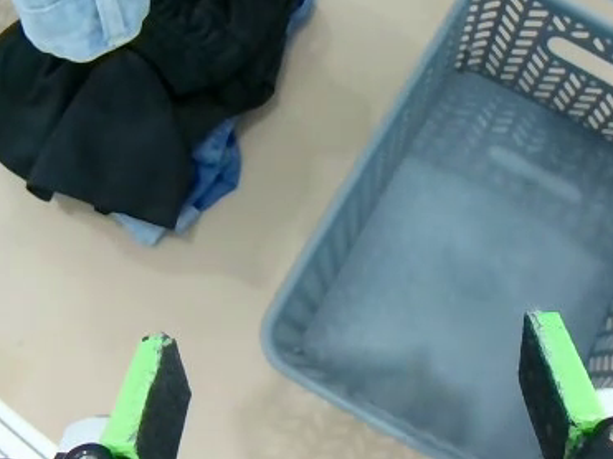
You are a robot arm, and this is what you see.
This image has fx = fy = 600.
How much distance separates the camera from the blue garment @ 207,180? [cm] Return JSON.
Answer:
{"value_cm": 45.0}
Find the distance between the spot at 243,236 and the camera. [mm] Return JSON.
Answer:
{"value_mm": 464}
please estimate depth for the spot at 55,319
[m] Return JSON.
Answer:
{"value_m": 0.454}
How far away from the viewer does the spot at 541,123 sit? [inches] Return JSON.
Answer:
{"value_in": 18.6}
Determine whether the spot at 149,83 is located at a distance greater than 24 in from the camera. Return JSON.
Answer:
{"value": false}
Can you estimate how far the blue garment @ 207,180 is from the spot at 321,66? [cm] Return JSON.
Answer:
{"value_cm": 14.2}
